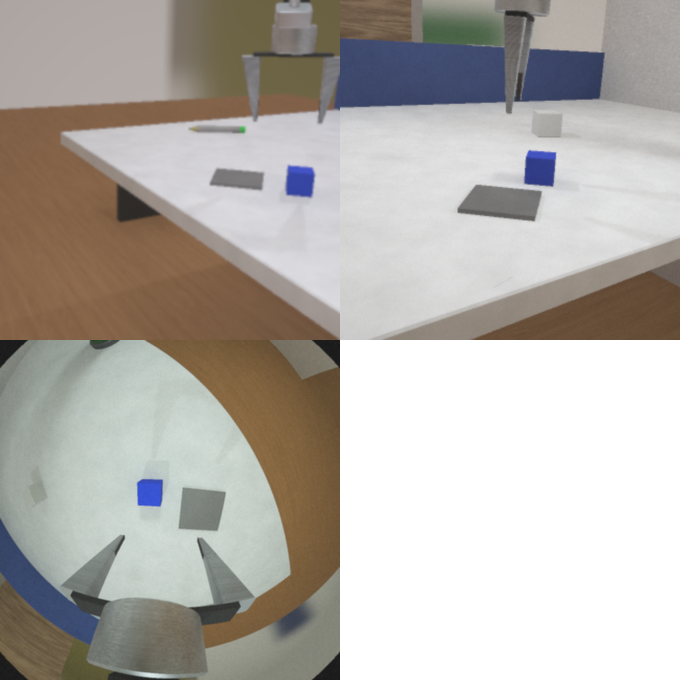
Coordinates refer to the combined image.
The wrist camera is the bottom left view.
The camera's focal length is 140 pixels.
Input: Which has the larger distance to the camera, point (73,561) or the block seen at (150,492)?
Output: point (73,561)
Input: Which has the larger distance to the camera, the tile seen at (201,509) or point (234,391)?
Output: point (234,391)
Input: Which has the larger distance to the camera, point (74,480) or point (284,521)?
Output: point (284,521)
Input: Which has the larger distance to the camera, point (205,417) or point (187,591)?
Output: point (187,591)
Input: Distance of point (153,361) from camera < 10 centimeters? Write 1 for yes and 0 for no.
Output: 0
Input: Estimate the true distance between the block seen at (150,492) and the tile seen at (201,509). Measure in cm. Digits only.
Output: 10.8
